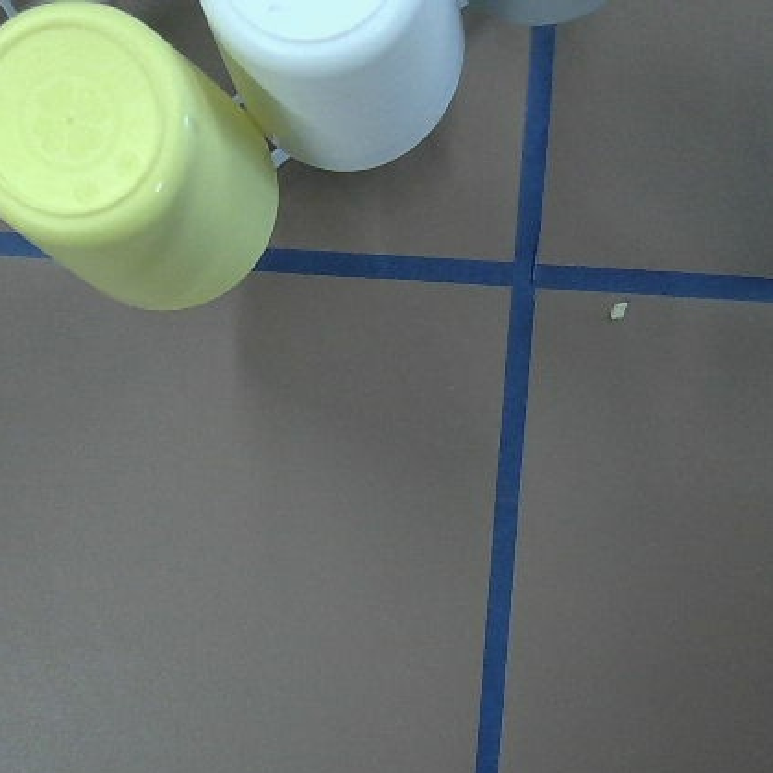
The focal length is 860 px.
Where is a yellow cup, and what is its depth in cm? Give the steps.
Location: (98, 142)
Endpoints: (40, 246), (194, 67)
Size in pixels = sqrt((194 - 40)**2 + (246 - 67)**2) = 236 px
Actual size ~ 5.7 cm
Distance from the camera = focal length * actual size / size in pixels = 860 * 5.7 / 236 = 20.8 cm
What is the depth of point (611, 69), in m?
0.342
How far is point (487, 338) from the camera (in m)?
0.353
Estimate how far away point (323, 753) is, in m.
0.369
